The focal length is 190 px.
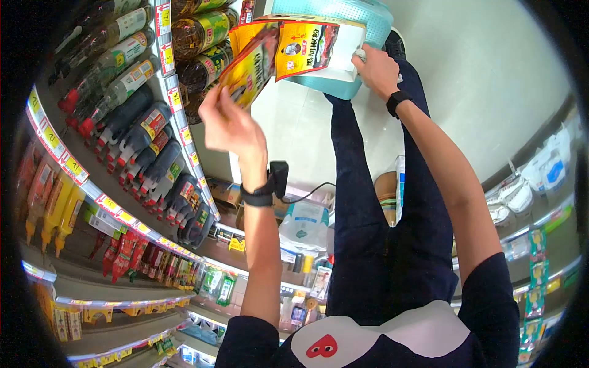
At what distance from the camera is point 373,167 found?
1.257m

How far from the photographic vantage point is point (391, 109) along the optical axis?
29.7 centimetres

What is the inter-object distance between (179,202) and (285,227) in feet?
2.706

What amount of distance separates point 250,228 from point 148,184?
18.81 inches

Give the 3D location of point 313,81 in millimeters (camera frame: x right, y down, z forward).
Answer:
(29, -293, 441)

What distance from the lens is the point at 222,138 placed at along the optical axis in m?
0.207

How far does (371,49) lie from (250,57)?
25.2 centimetres

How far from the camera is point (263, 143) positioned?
0.857ft

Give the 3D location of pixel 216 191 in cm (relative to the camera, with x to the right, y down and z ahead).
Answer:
(-74.2, -0.1, 151.2)

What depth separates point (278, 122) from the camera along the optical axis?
125.4cm

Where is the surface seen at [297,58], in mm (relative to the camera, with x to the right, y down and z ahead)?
(-10, -259, 299)

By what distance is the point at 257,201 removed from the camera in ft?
0.979

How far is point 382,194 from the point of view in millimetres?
1273

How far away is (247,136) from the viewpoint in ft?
0.769

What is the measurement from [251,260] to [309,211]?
43.65 inches

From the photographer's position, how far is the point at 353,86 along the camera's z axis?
444 millimetres
